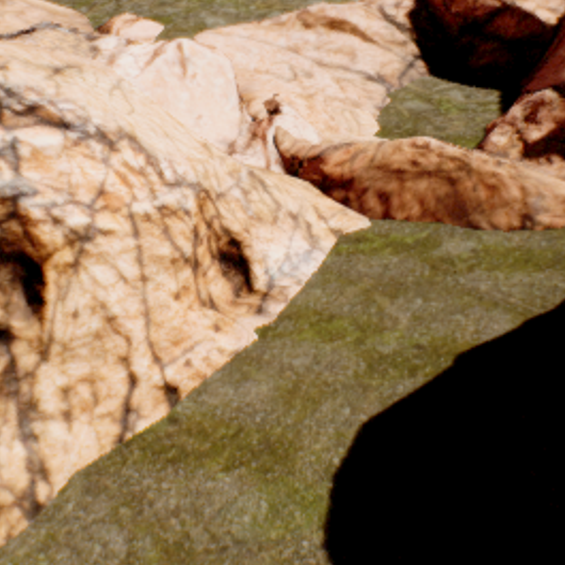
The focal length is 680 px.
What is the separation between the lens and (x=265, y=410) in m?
11.7

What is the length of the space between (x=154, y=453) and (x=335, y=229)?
22.4 ft

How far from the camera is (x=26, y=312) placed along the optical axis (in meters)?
10.8

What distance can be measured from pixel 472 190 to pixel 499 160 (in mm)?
1331

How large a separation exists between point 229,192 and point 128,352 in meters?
4.10

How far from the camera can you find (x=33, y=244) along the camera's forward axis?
1082 cm

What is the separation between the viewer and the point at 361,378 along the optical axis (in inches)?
471

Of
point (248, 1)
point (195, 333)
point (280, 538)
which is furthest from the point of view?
point (248, 1)

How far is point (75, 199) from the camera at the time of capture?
1118cm

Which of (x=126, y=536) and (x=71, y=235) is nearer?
(x=126, y=536)

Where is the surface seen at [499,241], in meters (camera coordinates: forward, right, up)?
(14.41, 4.59, 0.91)

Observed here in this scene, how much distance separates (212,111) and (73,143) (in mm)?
7549

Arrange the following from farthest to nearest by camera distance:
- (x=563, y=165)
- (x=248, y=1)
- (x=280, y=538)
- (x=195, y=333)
(x=248, y=1) > (x=563, y=165) > (x=195, y=333) > (x=280, y=538)

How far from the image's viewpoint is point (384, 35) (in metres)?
24.8

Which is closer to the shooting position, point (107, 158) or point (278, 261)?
point (107, 158)

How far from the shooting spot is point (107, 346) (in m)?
11.7

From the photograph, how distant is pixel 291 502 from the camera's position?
10.2 m

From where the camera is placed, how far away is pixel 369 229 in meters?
16.1

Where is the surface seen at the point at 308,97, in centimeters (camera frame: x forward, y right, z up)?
(2156, 84, 608)

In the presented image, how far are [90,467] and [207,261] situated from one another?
4.00 m

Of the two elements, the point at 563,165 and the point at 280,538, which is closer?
the point at 280,538

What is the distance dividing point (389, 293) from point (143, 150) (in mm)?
5517

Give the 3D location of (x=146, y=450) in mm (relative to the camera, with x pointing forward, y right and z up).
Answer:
(11593, -2109, -2480)
